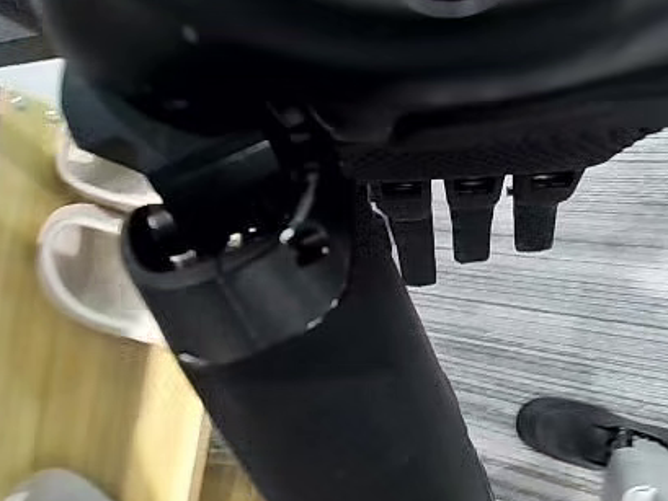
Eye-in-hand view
quick q: the spot at pixel (490,451) under 1000 millimetres from the cam? (yes/no)
yes

Say how far the spot at pixel (641,392) is from the spot at pixel (59,371). Give it in millimetres.
The distance is about 619 millimetres.

Looking at this photo, what's the depth of the spot at pixel (102,399)? Give it in millimetres.
About 487 millimetres.

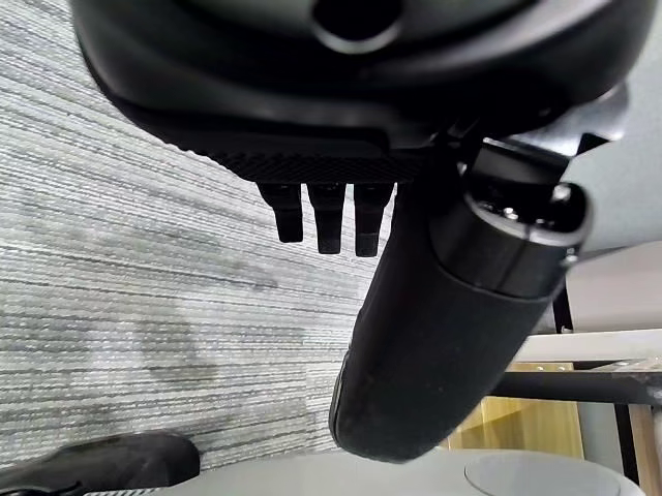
quick q: the spot at pixel (356,107) under 120 millimetres from the cam? (yes/no)
yes

Say how far the spot at pixel (184,72) is from the spot at pixel (492,477). Give it in millimetres.
The distance is about 164 millimetres.

Looking at this photo, what's the depth of the spot at pixel (404,430)? Give it in millimetres.
About 79 millimetres.

